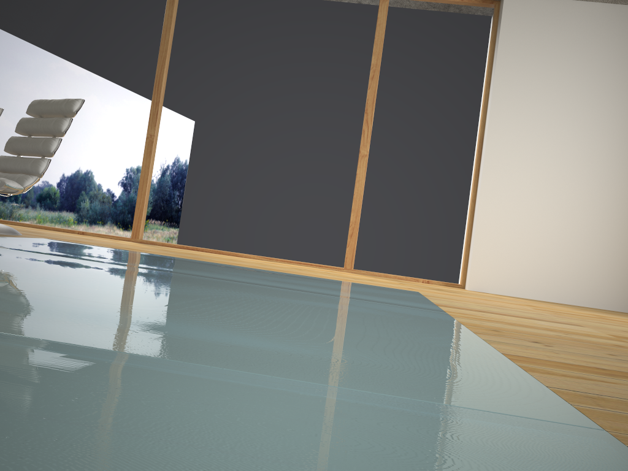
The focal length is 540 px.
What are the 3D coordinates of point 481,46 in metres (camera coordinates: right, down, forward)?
(1.42, -1.47, 4.61)

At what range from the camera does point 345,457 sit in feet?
1.79

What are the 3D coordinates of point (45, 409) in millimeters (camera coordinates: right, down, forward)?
(-279, 197, 564)

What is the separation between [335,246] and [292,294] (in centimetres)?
252

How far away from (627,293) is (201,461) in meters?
4.57

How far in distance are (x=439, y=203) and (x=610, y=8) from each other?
2.07m

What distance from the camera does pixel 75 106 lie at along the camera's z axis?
368cm

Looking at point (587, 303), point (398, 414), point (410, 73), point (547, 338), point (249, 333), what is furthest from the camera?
point (410, 73)

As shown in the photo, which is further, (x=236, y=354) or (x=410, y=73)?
(x=410, y=73)

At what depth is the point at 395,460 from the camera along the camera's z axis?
0.55m

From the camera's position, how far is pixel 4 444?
1.54 ft

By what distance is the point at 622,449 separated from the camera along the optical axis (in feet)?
2.29

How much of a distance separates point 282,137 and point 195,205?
962 millimetres

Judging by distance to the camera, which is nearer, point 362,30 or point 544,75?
point 544,75

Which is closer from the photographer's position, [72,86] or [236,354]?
[236,354]

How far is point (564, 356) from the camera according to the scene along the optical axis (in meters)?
1.46

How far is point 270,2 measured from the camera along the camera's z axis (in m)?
4.79

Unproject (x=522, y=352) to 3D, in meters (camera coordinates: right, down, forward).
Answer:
(0.54, 0.35, 1.42)

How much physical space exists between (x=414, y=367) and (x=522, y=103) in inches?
153

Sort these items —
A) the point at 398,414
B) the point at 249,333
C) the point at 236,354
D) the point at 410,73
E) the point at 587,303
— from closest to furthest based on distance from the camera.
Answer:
the point at 398,414, the point at 236,354, the point at 249,333, the point at 587,303, the point at 410,73

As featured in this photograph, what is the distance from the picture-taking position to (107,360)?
783 mm

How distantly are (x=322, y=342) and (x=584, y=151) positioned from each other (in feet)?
12.9

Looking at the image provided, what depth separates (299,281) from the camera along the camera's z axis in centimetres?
280
